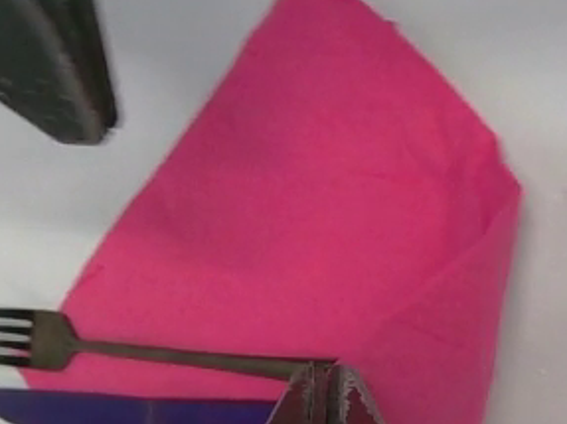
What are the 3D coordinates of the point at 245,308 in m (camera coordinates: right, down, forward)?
(-0.012, 0.032, 0.253)

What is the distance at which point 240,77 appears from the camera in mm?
264

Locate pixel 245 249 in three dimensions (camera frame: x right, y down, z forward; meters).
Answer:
(-0.012, 0.013, 0.256)

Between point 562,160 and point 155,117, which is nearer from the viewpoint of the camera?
point 562,160

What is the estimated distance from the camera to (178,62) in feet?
0.94

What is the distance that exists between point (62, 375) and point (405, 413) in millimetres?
149

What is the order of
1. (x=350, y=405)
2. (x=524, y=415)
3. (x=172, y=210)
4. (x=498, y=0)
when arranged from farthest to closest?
(x=172, y=210)
(x=498, y=0)
(x=524, y=415)
(x=350, y=405)

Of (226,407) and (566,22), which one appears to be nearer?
(566,22)

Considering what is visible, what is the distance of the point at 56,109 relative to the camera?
0.552ft

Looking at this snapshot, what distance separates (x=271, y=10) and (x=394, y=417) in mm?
134

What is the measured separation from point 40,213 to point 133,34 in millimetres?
82

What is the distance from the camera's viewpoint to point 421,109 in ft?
0.73

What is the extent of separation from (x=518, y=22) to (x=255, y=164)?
0.304 ft

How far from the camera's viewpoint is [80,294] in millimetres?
299

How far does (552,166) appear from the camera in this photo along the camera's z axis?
0.20 meters

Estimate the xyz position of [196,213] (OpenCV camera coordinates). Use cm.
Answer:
(-3.0, 0.1, 27.0)

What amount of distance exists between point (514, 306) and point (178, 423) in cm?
12.2

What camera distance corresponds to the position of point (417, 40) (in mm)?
231

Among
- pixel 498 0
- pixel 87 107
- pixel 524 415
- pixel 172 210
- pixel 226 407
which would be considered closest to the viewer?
pixel 87 107

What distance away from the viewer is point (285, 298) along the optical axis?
244 mm

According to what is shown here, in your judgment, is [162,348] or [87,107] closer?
[87,107]

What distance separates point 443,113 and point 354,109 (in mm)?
29

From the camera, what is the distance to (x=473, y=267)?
20.7 cm
